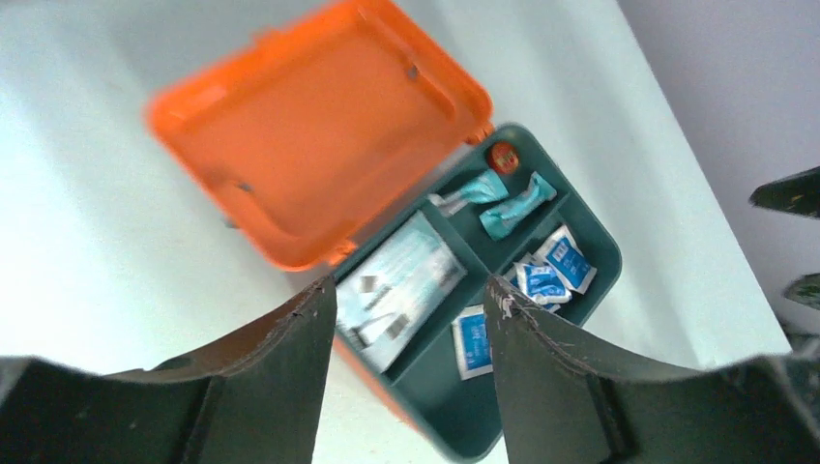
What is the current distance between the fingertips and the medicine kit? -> 21.0 cm
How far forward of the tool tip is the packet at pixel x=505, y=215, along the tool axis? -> 13.8 cm
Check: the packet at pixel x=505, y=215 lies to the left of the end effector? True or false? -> false
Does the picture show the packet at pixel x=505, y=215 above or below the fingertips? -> above
